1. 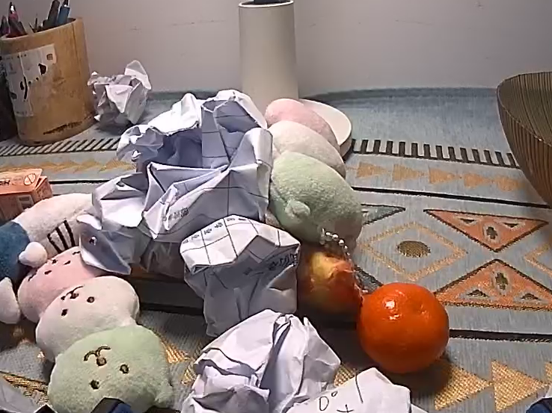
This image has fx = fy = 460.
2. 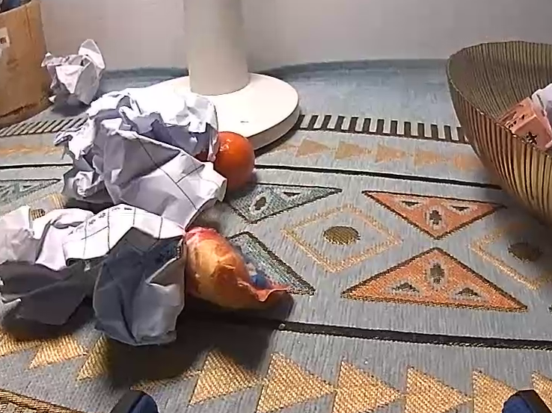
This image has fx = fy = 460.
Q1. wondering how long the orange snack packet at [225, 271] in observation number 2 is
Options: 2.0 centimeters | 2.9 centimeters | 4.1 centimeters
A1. 4.1 centimeters

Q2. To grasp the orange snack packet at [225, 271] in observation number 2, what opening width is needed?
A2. 2.2 centimeters

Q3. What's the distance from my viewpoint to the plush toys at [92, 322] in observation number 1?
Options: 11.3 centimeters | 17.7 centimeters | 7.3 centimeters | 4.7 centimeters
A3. 17.7 centimeters

